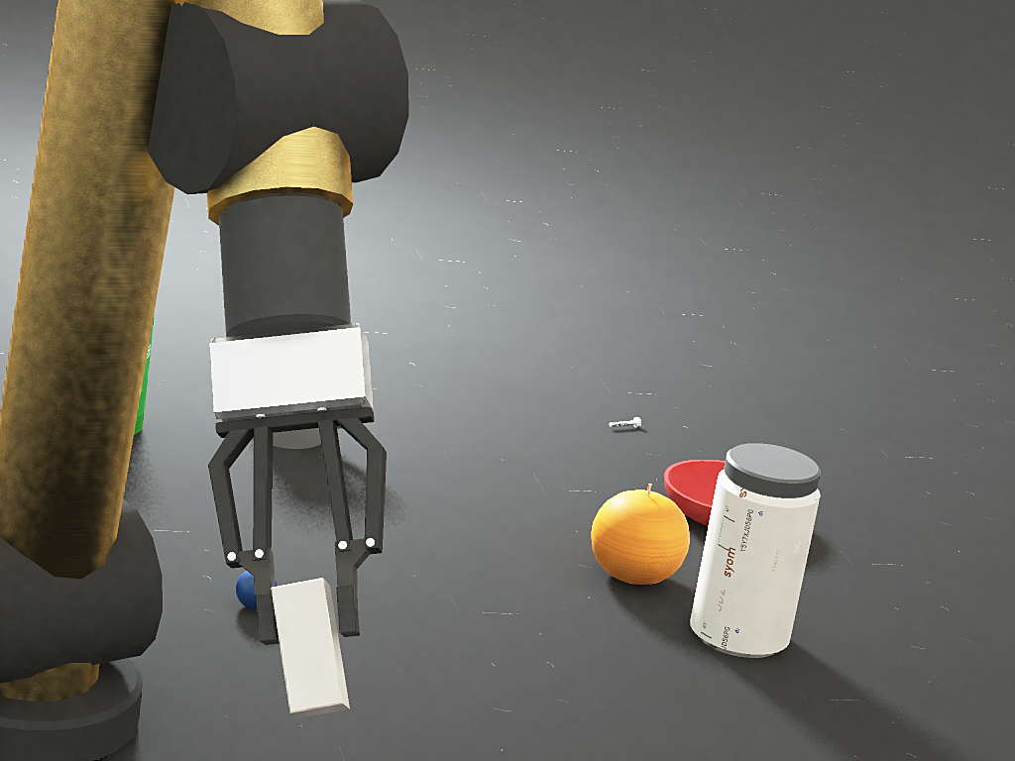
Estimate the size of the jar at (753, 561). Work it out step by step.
Physical size: about 15.8 cm
Opposite edges: (735, 655), (776, 446)
Size in the image = sqrt((776 - 735)^2 + (655 - 446)^2) = 213 px
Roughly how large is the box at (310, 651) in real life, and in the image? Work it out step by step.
Physical size: about 7.1 cm
Opposite edges: (299, 582), (320, 713)
Size in the image = sqrt((320 - 299)^2 + (713 - 582)^2) = 133 px
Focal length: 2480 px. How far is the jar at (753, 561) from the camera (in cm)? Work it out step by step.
Depth = focal length * physical size / size in the image = 2480 * 15.8 / 213 = 184.0 cm
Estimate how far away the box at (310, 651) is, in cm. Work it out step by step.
Depth = focal length * physical size / size in the image = 2480 * 7.1 / 133 = 132.4 cm
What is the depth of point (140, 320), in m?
1.475
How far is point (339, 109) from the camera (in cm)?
137.9
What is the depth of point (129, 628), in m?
1.567
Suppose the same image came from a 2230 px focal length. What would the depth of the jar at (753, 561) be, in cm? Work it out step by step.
Depth = focal length * physical size / size in the image = 2230 * 15.8 / 213 = 165.4 cm
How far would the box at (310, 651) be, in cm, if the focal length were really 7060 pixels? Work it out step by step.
Depth = focal length * physical size / size in the image = 7060 * 7.1 / 133 = 376.9 cm
